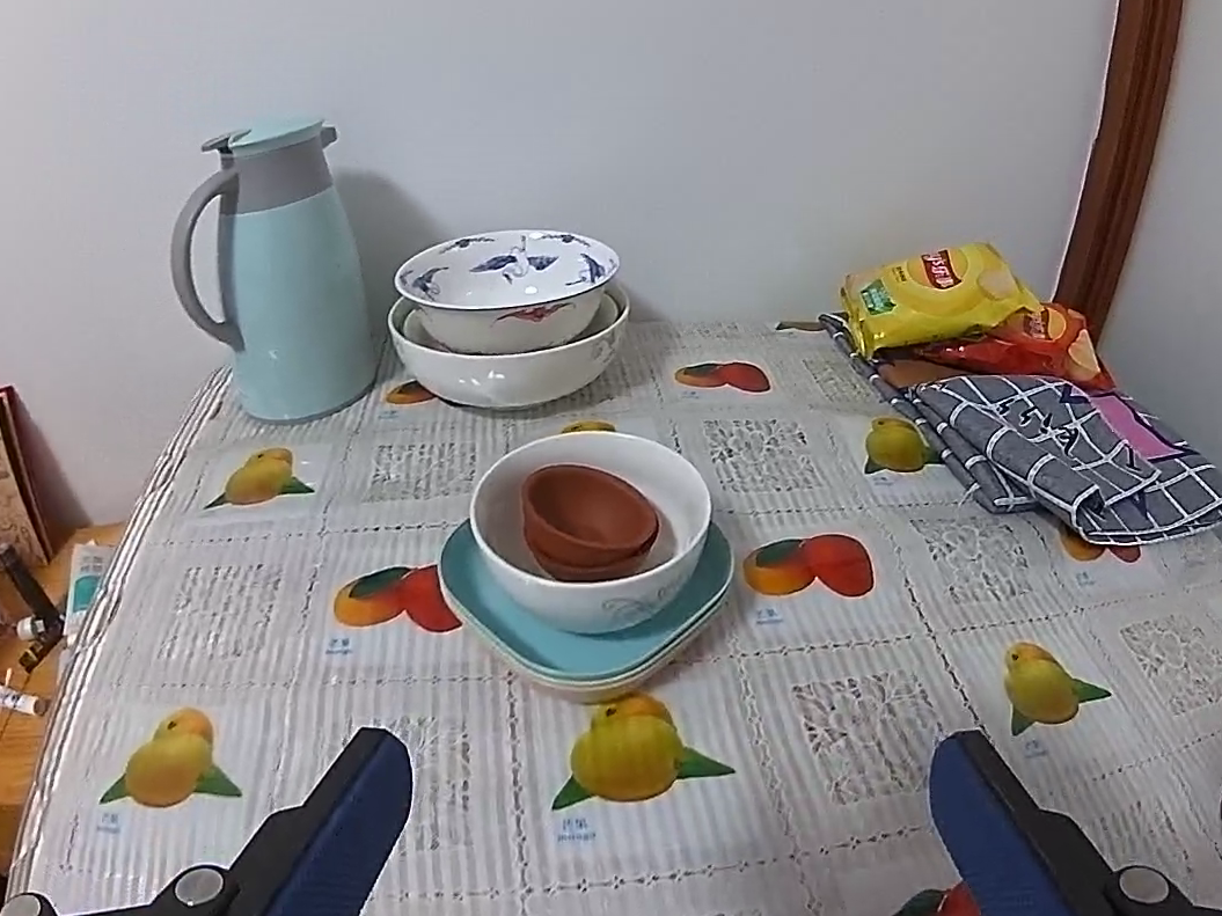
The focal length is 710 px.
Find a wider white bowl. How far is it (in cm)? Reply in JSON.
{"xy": [524, 379], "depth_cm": 49.6}
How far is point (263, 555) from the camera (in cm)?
40.9
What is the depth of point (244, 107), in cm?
45.6
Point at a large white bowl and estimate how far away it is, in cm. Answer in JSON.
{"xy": [653, 468], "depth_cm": 39.4}
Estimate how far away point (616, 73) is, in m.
0.530
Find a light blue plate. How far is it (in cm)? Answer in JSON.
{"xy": [639, 646], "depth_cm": 35.4}
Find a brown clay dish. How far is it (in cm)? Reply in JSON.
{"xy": [576, 510], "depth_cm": 38.9}
